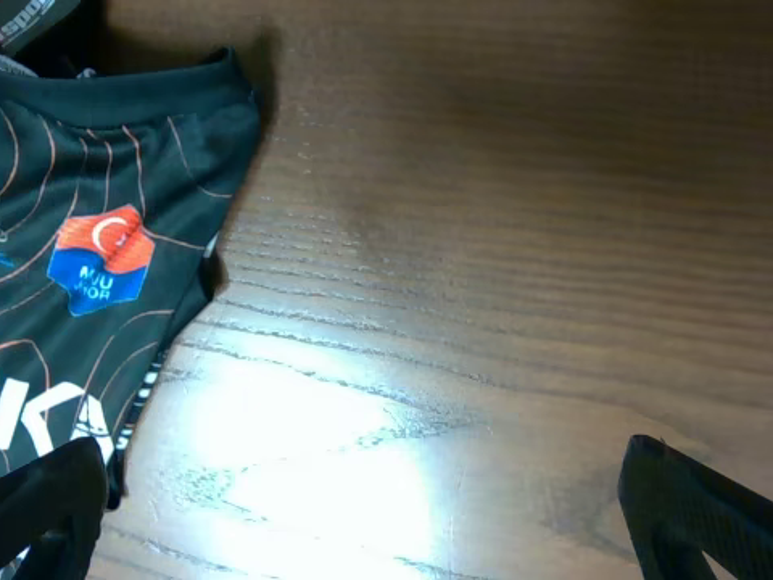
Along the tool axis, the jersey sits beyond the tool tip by 9.3 cm.
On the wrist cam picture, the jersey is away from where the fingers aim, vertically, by 3.1 cm up.
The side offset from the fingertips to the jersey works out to 10.2 cm left.
